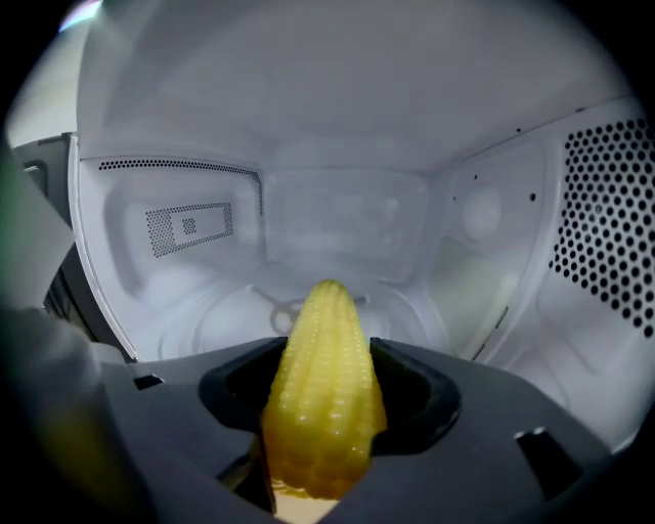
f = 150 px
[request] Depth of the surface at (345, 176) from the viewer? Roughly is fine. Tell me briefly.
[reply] Maybe 208 mm.
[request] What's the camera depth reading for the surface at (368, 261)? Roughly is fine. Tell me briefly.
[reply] Looks like 252 mm.
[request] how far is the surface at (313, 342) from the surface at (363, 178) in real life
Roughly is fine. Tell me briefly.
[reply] Estimated: 211 mm.
